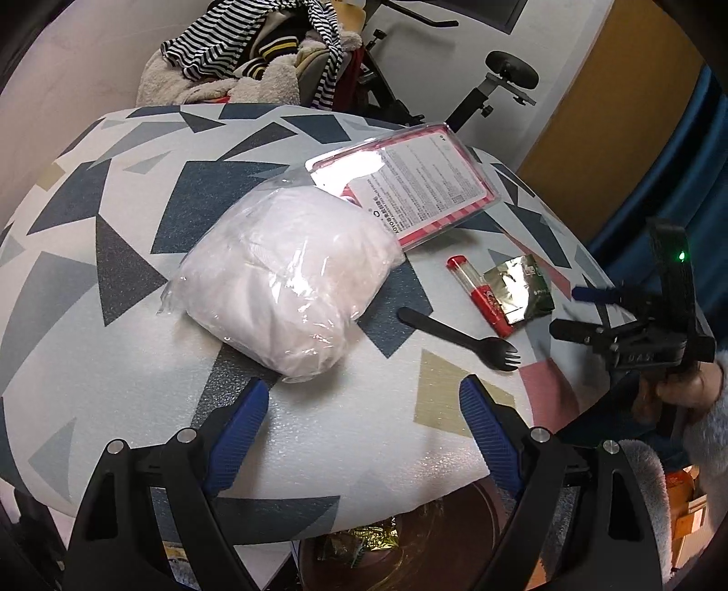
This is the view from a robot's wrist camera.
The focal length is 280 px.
The black spork at (x=460, y=336) from point (x=332, y=160), distance?
=> approx. 17.9 cm
Need the farther of point (x=448, y=356) and point (x=288, y=307) from the camera.
=> point (x=448, y=356)
How far is point (x=523, y=137) from where the picture was taken?
=> approx. 92.8 cm
Give the pixel coordinates of the patterned table.
=> (x=136, y=291)
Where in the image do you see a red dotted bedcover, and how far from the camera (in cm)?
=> I'd need a view that shows the red dotted bedcover, and this one doesn't.
